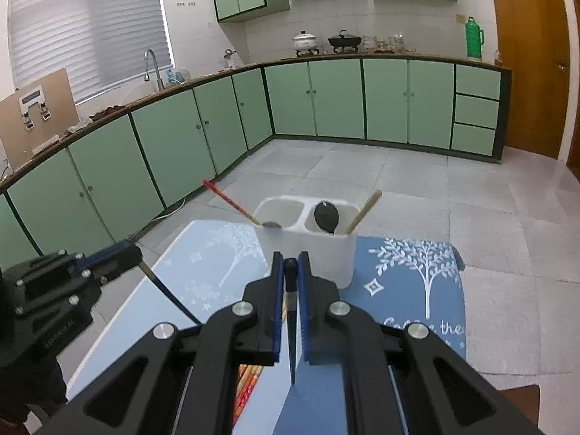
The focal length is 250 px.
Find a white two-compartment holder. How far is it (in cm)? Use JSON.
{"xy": [331, 253], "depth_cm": 33.4}
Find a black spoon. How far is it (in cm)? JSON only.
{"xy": [326, 216], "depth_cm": 36.9}
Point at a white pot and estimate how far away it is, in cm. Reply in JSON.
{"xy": [304, 42], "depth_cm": 202.2}
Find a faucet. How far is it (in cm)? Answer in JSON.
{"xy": [147, 52], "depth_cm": 145.6}
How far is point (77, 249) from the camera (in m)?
1.039
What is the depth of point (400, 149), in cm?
194.0
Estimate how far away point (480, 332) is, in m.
0.633
